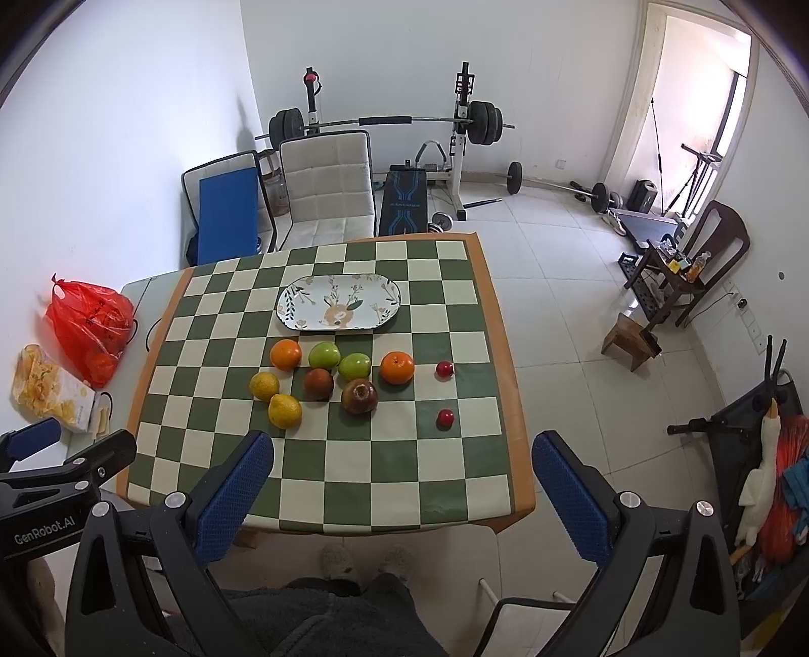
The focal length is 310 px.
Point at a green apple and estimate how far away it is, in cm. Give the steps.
Pixel: (355, 366)
Endpoints: (338, 369), (370, 364)
Size in the image = √((370 - 338)² + (369 - 364)²) = 32 px
Physical size ≈ 6.0 cm
Distance = focal length × physical size / size in the image = 310 × 6.0 / 32 = 58.1 cm
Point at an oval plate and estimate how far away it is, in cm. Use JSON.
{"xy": [341, 302], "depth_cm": 68.7}
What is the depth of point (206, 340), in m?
0.640
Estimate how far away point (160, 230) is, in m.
0.962
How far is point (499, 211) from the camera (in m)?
2.130
